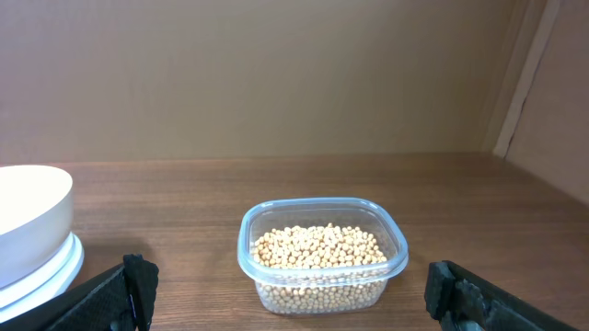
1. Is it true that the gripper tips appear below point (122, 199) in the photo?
yes
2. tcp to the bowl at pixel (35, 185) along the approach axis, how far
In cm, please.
about 23.6cm
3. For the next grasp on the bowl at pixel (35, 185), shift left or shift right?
left
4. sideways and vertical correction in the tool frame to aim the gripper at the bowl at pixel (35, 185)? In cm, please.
left: 30.7cm, down: 9.7cm
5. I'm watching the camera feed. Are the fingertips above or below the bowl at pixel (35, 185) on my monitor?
below
